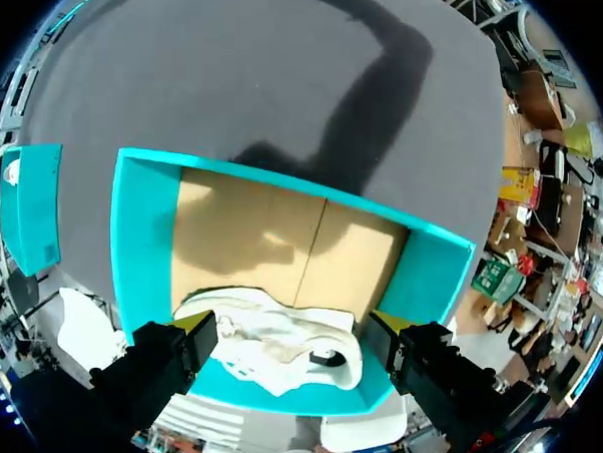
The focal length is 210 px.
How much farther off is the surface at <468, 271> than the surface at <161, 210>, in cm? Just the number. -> 11.4
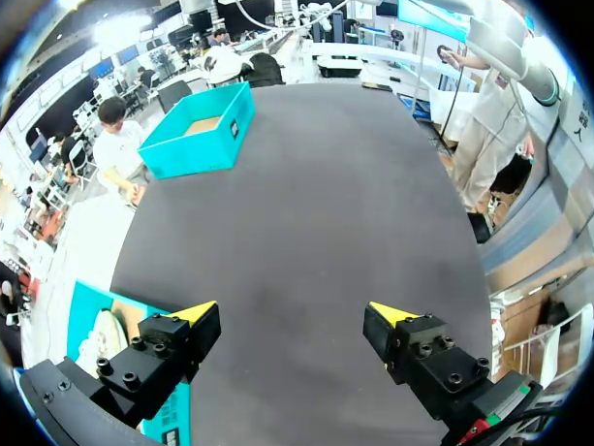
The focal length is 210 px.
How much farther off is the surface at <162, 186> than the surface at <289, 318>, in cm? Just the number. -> 21.9
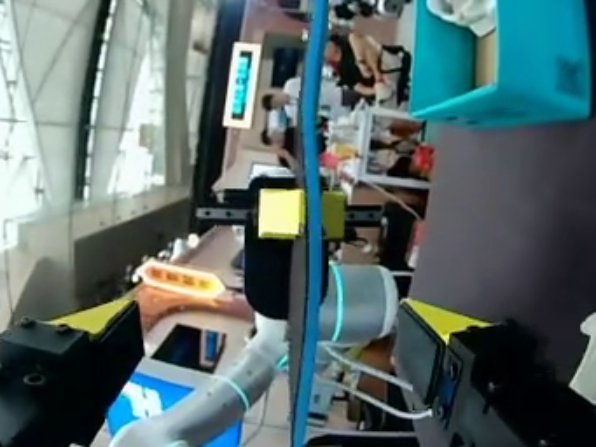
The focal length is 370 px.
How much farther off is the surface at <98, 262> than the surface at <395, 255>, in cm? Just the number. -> 262.6
